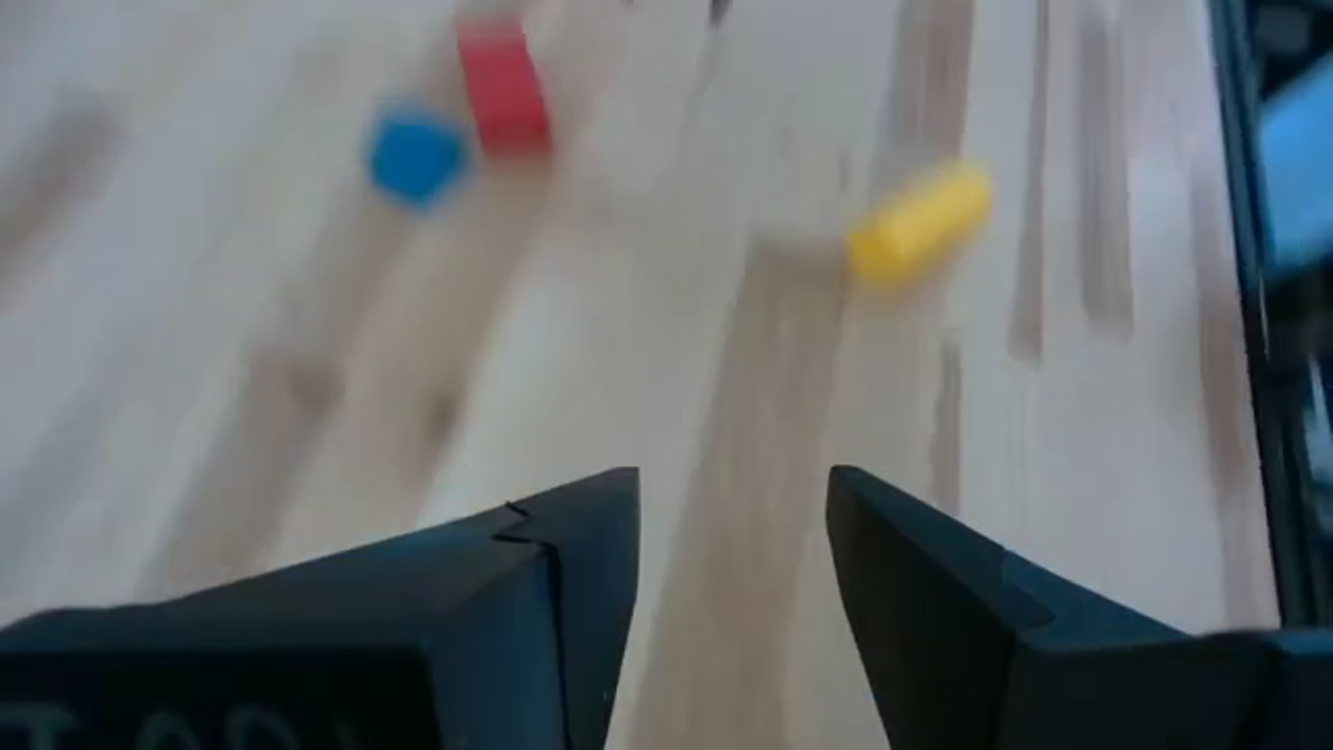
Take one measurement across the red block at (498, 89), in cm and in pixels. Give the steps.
Physical size ≈ 3.3 cm
Opposite edges: (468, 97), (539, 79)
Size in pixels = √((539 - 468)² + (97 - 79)²) = 73 px
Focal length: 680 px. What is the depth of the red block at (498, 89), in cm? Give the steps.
Distance = focal length · physical size / size in pixels = 680 · 3.3 / 73 = 30.7 cm
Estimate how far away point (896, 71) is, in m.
0.360
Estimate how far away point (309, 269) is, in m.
0.270
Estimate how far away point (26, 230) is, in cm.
26.1
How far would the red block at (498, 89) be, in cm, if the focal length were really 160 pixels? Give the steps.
Distance = focal length · physical size / size in pixels = 160 · 3.3 / 73 = 7.2 cm
